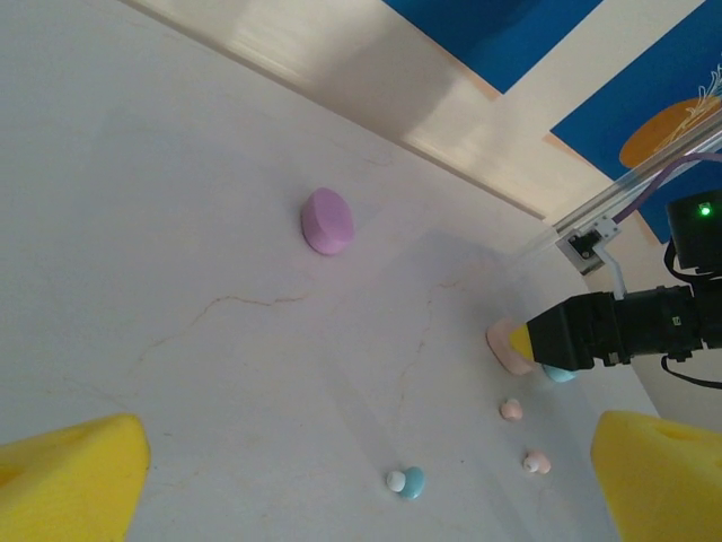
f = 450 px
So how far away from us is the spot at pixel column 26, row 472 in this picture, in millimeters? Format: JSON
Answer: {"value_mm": 68}
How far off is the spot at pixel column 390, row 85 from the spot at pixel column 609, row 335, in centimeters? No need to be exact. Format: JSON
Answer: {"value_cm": 37}
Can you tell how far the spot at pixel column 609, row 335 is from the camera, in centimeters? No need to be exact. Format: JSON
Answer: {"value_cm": 37}
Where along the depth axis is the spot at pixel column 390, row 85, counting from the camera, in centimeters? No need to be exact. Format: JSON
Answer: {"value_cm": 54}
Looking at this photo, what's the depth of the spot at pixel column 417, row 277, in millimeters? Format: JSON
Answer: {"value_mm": 451}
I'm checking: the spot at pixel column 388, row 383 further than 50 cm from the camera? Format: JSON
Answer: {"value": false}
